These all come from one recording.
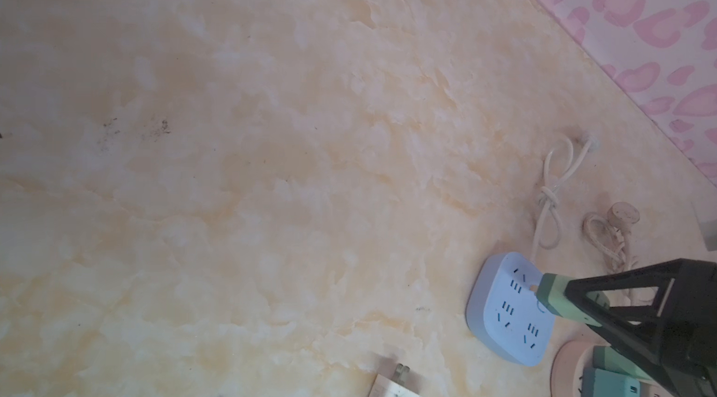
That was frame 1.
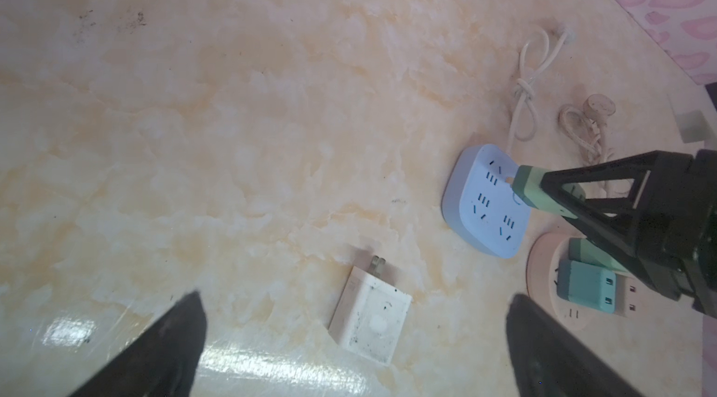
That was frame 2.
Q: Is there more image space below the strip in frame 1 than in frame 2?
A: no
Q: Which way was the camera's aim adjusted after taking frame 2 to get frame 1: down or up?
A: up
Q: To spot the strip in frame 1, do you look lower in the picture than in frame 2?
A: yes
